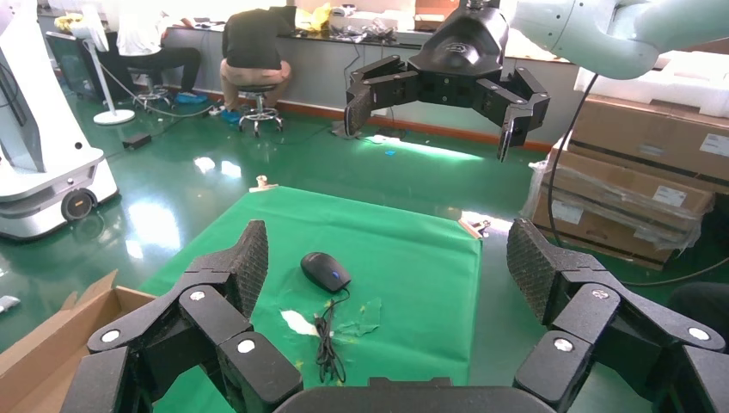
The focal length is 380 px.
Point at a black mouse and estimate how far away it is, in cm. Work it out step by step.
Location: (324, 271)
Edge pixels: (315, 284), (334, 259)
Size in the image = √((334 − 315)² + (284 − 259)²) = 31 px
Real size ≈ 5.9 cm
Distance from the camera = focal length × real size ÷ size in the image = 380 × 5.9 ÷ 31 = 72.3 cm
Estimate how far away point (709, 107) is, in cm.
175.9
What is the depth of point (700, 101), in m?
1.77
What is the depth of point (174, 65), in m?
3.03
